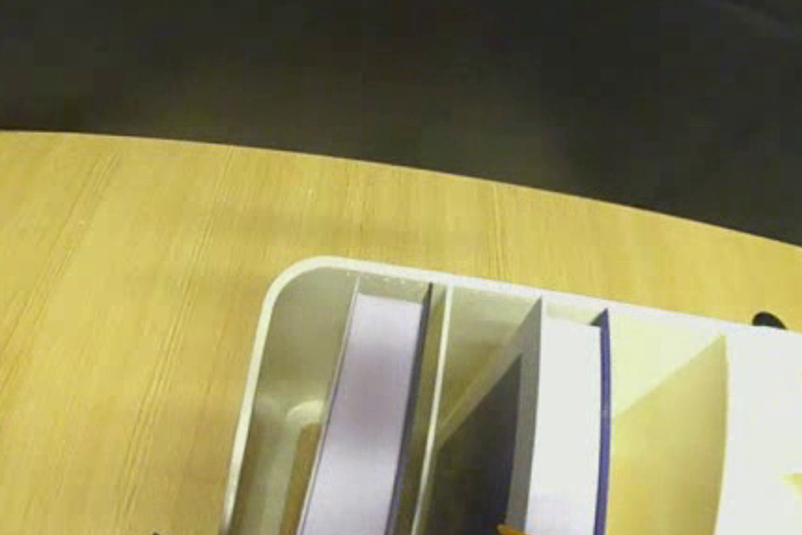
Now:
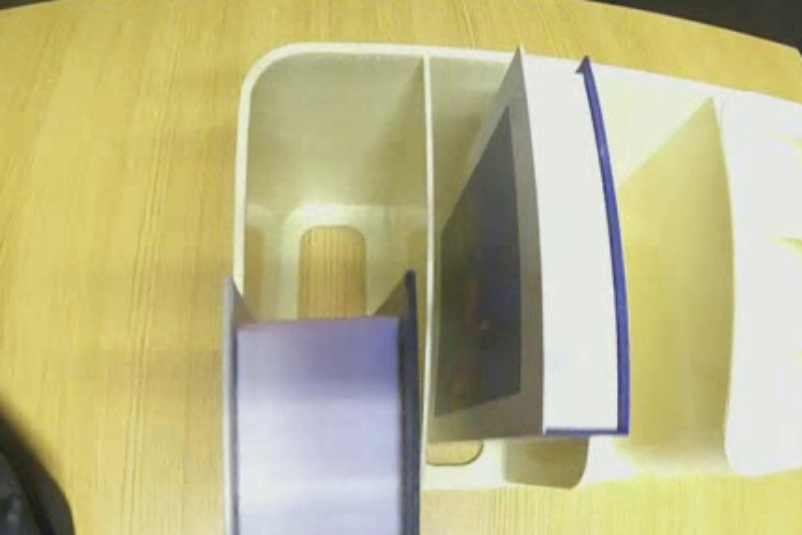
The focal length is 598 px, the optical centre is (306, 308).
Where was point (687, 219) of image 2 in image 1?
[680, 450]
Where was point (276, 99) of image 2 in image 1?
[301, 299]
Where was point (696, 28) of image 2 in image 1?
[721, 232]
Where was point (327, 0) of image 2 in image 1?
[366, 184]
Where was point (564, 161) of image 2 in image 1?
[565, 422]
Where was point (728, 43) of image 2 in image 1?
[751, 251]
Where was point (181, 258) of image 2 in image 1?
[181, 431]
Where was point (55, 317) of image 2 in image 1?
[43, 460]
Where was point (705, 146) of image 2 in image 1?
[710, 384]
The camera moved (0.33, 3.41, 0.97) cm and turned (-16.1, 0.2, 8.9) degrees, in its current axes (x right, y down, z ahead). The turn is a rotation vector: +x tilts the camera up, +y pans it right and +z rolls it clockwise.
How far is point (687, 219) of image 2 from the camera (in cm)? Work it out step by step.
Same point in image 1: (680, 450)
Lens distortion: too large to triangulate
Depth ~ 29.4 cm
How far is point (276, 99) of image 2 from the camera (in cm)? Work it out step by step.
Same point in image 1: (301, 299)
Lens distortion: too large to triangulate
Depth ~ 28.8 cm
